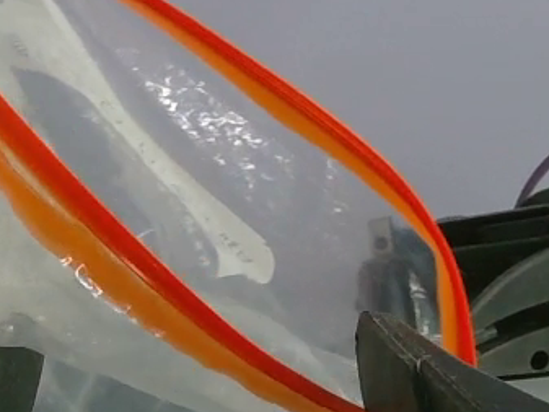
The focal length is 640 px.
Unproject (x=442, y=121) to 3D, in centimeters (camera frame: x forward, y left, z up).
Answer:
(70.4, -17.8, 8.9)

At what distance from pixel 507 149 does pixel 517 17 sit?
14.0 centimetres

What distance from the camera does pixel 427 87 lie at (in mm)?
687

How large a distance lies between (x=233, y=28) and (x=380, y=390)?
59.0 centimetres

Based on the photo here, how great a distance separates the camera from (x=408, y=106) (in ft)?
2.292

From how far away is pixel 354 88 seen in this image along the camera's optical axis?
0.694 m

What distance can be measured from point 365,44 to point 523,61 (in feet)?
0.518

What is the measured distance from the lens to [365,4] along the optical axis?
2.137 ft

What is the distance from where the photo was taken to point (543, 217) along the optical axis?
26.1 centimetres

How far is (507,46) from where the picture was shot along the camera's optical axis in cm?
66.1

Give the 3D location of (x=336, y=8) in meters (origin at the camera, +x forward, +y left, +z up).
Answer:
(0.655, -0.060, 0.195)

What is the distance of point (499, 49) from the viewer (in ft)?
2.178

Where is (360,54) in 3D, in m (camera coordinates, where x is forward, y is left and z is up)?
(0.676, -0.087, 0.155)

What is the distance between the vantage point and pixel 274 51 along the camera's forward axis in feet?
2.229

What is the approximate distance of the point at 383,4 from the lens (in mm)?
650
